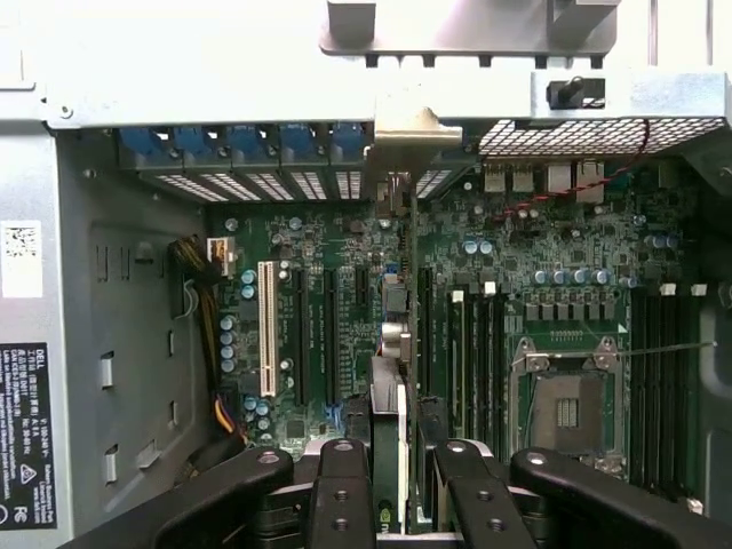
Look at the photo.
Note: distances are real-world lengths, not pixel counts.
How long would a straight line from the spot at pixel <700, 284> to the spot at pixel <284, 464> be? Approx. 29.3 cm
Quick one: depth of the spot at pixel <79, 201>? Approx. 16.0 cm
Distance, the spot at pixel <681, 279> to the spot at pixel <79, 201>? Approx. 34.1 cm
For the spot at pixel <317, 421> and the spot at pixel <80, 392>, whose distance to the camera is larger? The spot at pixel <317, 421>
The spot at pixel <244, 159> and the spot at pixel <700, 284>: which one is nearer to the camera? The spot at pixel <244, 159>
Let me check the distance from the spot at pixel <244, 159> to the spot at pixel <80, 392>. Approx. 10.6 cm
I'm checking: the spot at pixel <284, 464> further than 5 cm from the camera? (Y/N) Y
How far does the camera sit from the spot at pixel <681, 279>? Approx. 29.5 cm
